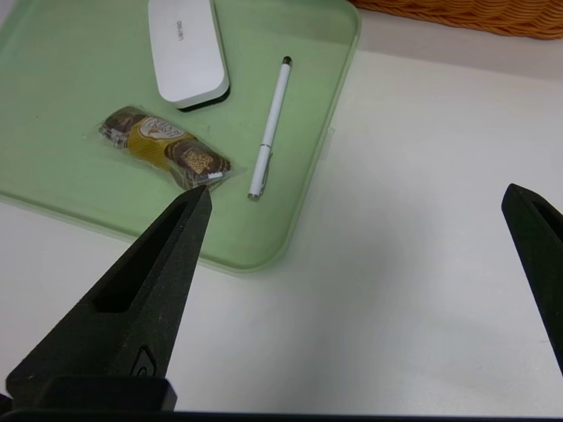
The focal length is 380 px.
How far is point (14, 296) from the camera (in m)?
0.32
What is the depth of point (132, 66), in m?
0.38
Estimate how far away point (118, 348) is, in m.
0.07
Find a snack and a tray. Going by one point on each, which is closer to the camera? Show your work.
Snack: pixel (165, 146), depth ≈ 29.8 cm
Tray: pixel (33, 88), depth ≈ 38.5 cm
Comparison: 29.8 < 38.5
Closer to the camera: snack
